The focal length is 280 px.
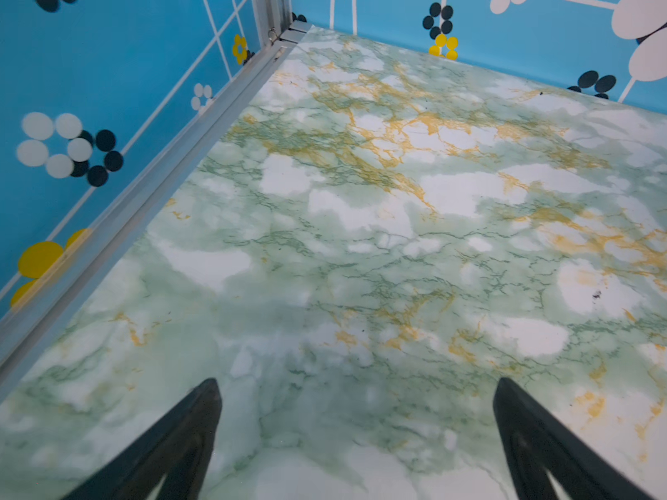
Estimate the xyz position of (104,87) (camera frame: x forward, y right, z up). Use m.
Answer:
(0.232, -0.182, 0.122)

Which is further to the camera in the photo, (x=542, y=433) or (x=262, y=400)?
(x=262, y=400)

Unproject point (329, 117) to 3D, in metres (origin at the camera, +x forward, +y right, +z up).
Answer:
(0.271, -0.003, 0.123)

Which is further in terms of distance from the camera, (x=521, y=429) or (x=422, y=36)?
(x=422, y=36)

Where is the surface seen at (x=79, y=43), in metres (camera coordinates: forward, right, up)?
(0.208, -0.181, 0.139)

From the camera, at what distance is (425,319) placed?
0.181 metres

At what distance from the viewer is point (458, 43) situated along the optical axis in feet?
1.131

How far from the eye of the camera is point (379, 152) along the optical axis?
0.818 ft

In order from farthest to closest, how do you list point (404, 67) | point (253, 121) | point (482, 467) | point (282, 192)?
point (404, 67)
point (253, 121)
point (282, 192)
point (482, 467)

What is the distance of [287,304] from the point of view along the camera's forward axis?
0.606ft

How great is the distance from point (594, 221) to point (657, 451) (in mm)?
149

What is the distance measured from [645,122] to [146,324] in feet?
1.640

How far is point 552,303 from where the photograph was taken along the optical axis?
18.5cm

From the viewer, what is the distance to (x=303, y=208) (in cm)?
22.0

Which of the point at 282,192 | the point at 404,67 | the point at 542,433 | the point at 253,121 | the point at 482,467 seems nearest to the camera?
the point at 542,433

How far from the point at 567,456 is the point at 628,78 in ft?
1.524

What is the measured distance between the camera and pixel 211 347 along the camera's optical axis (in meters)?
0.173

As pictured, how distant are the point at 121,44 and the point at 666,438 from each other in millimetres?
449

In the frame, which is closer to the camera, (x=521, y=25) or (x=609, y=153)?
(x=609, y=153)

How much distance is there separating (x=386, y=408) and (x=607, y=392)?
0.134 meters

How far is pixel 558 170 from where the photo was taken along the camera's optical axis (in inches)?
9.58

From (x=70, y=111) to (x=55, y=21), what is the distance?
5.3 centimetres

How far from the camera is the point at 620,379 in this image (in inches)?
6.42
